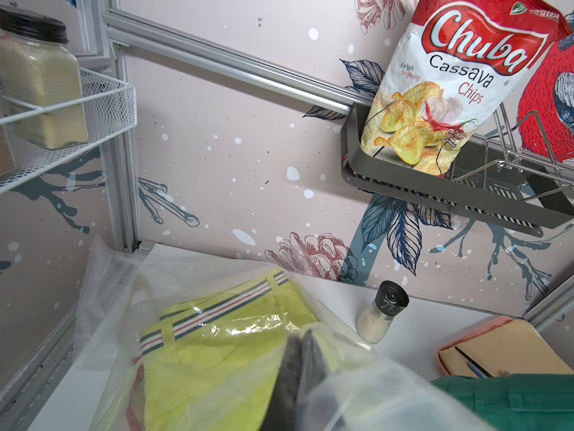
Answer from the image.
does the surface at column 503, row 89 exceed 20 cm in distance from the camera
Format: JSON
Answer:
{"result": true}
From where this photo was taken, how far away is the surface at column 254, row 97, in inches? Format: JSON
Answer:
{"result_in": 18}
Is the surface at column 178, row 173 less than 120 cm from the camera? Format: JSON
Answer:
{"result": true}
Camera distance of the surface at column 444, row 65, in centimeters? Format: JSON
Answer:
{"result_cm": 29}
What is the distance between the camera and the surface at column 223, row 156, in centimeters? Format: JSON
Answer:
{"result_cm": 53}
